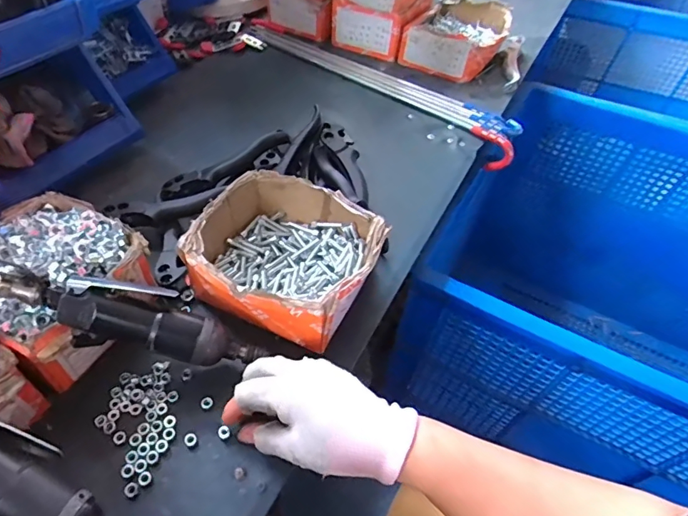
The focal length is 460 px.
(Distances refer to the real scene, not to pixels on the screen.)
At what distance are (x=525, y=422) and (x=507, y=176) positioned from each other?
567mm

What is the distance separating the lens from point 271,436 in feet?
1.13

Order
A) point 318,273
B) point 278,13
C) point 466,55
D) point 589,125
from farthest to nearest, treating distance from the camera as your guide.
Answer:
point 589,125
point 278,13
point 466,55
point 318,273

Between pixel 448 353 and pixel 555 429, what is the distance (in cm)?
19.0

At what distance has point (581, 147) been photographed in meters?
1.00

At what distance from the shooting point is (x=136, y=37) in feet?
2.24

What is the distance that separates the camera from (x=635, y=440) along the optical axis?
2.218 feet

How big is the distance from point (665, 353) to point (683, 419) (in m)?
0.70

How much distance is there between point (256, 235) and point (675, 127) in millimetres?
812

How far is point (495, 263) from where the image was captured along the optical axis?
1257mm

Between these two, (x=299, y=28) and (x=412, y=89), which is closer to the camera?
(x=412, y=89)

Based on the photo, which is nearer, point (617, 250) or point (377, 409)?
point (377, 409)

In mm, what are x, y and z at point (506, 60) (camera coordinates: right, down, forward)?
(268, -335, 820)

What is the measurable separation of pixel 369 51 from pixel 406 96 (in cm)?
14.6

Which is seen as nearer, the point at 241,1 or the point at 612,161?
the point at 241,1

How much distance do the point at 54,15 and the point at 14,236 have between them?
23.6 cm

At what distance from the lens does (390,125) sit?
70.8 cm

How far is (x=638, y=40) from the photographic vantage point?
1345 millimetres

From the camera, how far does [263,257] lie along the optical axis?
48.6cm

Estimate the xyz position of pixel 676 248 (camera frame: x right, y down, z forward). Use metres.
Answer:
(0.682, -0.020, 1.064)

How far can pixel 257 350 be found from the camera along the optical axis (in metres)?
0.41

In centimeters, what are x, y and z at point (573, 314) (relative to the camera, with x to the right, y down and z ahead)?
(56.6, 14.3, 125.3)

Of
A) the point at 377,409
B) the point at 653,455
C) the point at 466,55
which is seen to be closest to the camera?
the point at 377,409
